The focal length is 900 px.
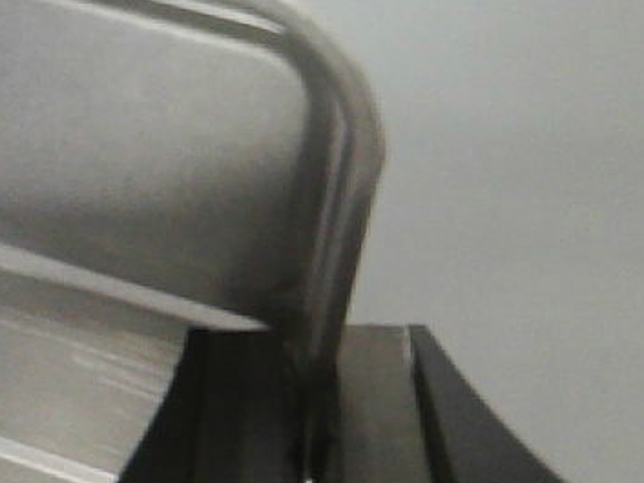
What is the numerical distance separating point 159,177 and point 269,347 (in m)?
0.03

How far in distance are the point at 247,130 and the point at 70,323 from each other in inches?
1.89

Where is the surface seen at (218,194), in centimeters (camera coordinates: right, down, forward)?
(-1.4, -0.6, 12.0)

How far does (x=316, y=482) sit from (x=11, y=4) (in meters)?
0.07

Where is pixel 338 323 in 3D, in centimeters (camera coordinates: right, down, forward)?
(0.2, 1.0, 11.3)

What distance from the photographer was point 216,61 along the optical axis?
111 millimetres

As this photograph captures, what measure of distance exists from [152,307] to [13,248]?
0.075 feet

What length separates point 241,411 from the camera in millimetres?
95

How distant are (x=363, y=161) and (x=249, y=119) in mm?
16

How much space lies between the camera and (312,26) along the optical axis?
109 mm

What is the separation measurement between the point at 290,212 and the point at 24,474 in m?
0.08

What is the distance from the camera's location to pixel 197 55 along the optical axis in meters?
0.11

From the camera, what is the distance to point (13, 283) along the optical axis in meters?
0.14

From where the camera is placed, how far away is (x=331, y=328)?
0.11 metres

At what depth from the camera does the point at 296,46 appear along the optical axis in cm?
10.8

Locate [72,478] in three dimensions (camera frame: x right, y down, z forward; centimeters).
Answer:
(-4.3, 4.1, 15.9)

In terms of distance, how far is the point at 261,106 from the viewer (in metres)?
0.11

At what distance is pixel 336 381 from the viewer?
10.1 cm
